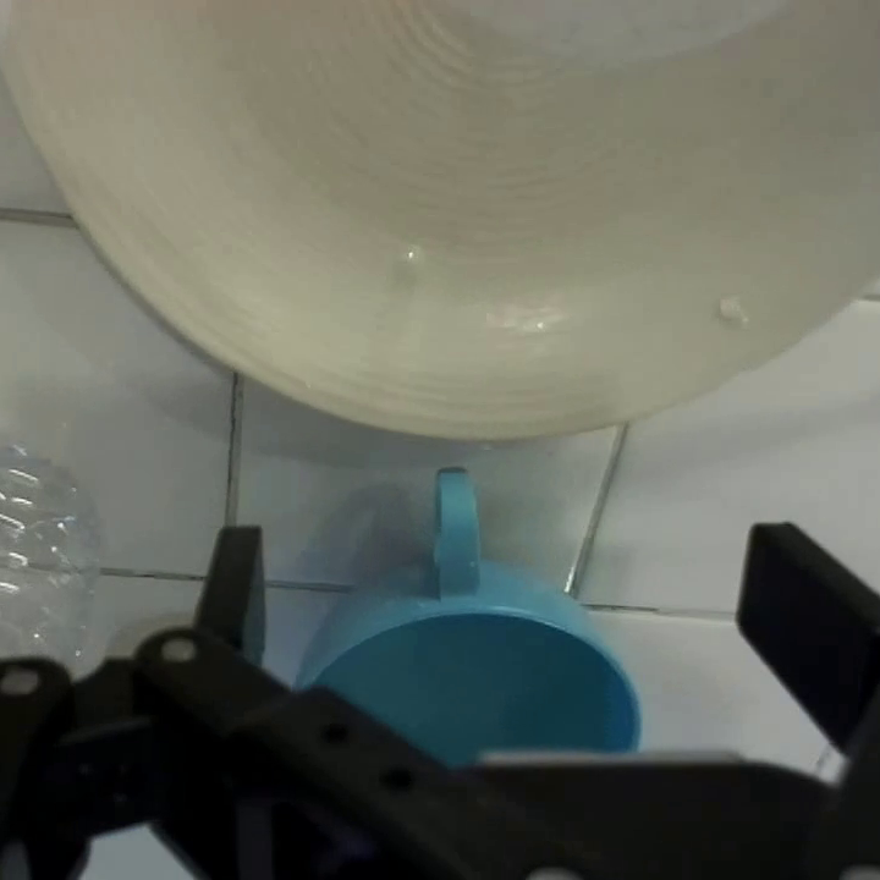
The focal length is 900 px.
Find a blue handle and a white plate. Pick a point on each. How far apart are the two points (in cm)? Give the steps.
Blue handle: pixel (457, 535), depth: about 22.5 cm
White plate: pixel (490, 212), depth: about 21.8 cm
Offset across the image: about 8.0 cm
Depth offset = 22.5 - 21.8 = 0.7 cm
Distance = sqrt(offset across the image^2 + depth offset^2) = sqrt(8.0^2 + 0.7^2) = 8.0 cm
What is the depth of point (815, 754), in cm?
32.4
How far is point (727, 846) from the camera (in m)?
0.08
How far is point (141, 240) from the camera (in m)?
0.20
